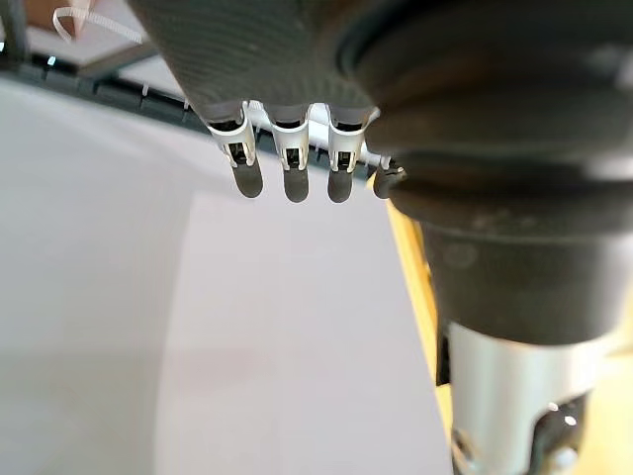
<question>Find the depth of the spot at pixel <512, 353>.</question>
<answer>8.3 cm.</answer>
<question>Is the spot at pixel <360, 106> nearer the camera than the spot at pixel <303, 123> is? (Y/N)</question>
<answer>Y.</answer>
<question>Depth of the spot at pixel <263, 87> from the viewer?</question>
<answer>6.5 cm.</answer>
<question>Let me know the depth of the spot at pixel <536, 135>.</question>
<answer>4.1 cm.</answer>
<question>The spot at pixel <332, 22> is how far from the camera?</question>
<answer>4.8 cm.</answer>
<question>How far is it from the spot at pixel <263, 87> over to the spot at pixel <303, 123>?</question>
<answer>9.7 cm.</answer>
<question>Checking: how far is the spot at pixel <321, 92> from my camera right now?</question>
<answer>6.6 cm.</answer>
